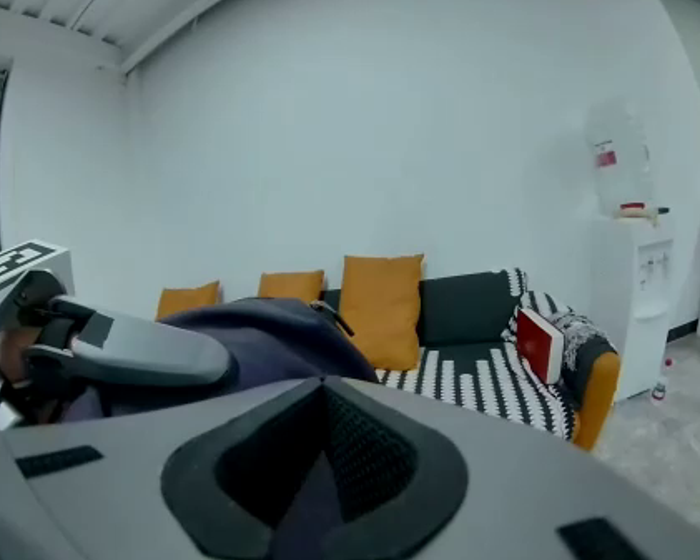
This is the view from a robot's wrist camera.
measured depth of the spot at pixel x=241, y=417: 7.3 centimetres.
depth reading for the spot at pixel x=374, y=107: 108.3 centimetres.
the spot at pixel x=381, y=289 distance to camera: 111.2 centimetres.
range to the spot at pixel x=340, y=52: 103.3 centimetres.
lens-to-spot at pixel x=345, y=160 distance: 118.5 centimetres.
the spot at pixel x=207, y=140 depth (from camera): 134.2 centimetres.
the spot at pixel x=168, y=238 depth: 160.8 centimetres.
